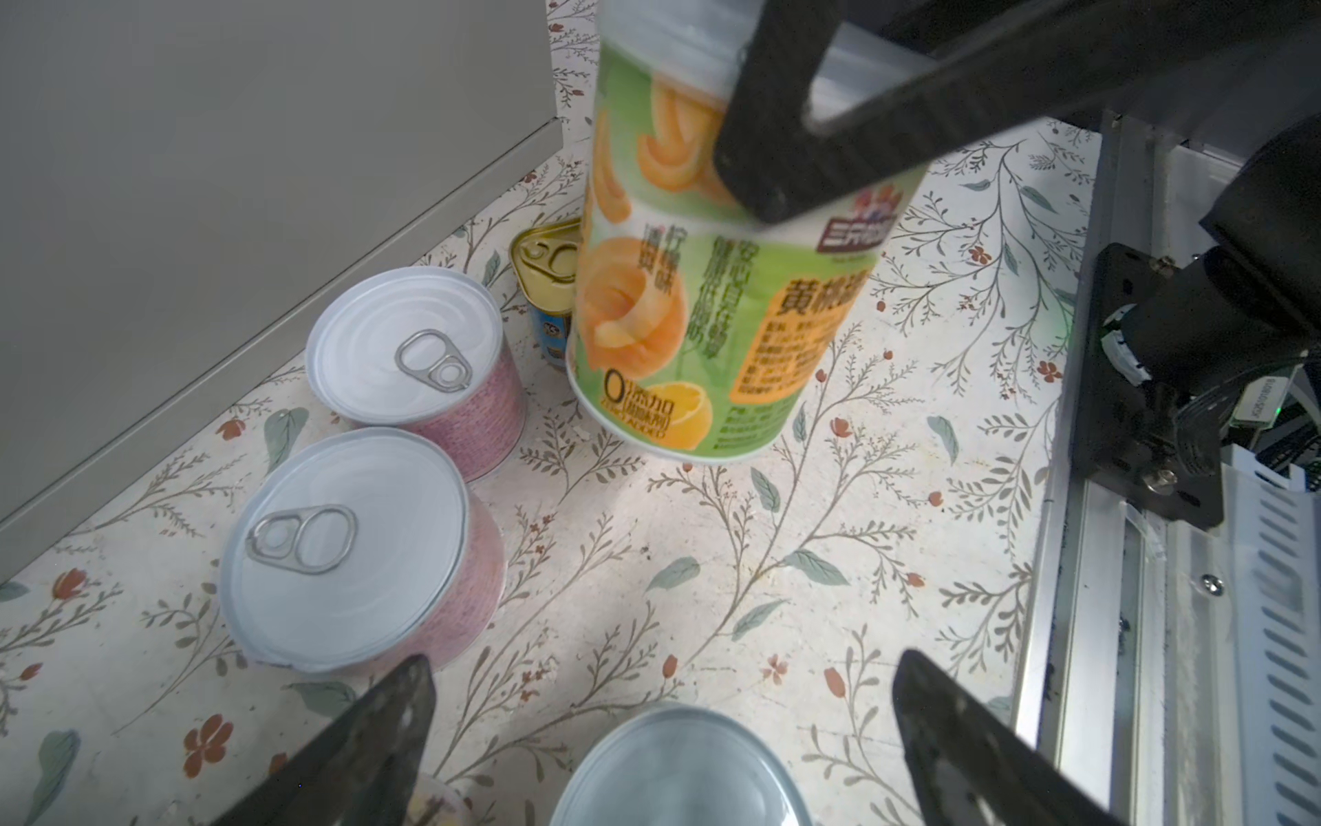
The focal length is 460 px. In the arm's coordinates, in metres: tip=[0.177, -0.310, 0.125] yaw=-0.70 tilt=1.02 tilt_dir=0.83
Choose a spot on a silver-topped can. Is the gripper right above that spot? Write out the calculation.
Silver-topped can: at (679, 766)
Where the gripper would land: (640, 701)
Gap right in the image ≈ 0.010 m
Gap up in the image ≈ -0.016 m
Image right, in the arm's axes = (cos(yaw), sin(yaw)) = (cos(-0.70), sin(-0.70)) = (0.765, -0.644)
Image up, in the arm's axes = (-sin(yaw), cos(yaw)) = (0.644, 0.765)
Move = gap right × image right + gap up × image up = 0.010 × (0.765, -0.644) + (-0.016) × (0.644, 0.765) = (-0.003, -0.019) m
Goal = tip + move = (0.177, -0.310) + (-0.003, -0.019) = (0.174, -0.329) m
Length of the move = √((-0.003)² + (-0.019)²) = 0.019 m
Lined up (within 0.02 m)? 0.019 < 0.02, so yes
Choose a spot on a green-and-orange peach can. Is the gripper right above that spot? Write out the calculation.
Green-and-orange peach can: at (707, 301)
Where the gripper would land: (640, 701)
Gap right in the image ≈ 0.009 m
Gap up in the image ≈ 0.062 m
Image right, in the arm's axes = (cos(yaw), sin(yaw)) = (cos(-0.70), sin(-0.70)) = (0.765, -0.644)
Image up, in the arm's axes = (-sin(yaw), cos(yaw)) = (0.644, 0.765)
Move = gap right × image right + gap up × image up = 0.009 × (0.765, -0.644) + 0.062 × (0.644, 0.765) = (0.047, 0.042) m
Goal = tip + move = (0.177, -0.310) + (0.047, 0.042) = (0.224, -0.268) m
Length of the move = √(0.047² + 0.042²) = 0.063 m
Lined up (within 0.02 m)? 0.063 ≥ 0.02, so no
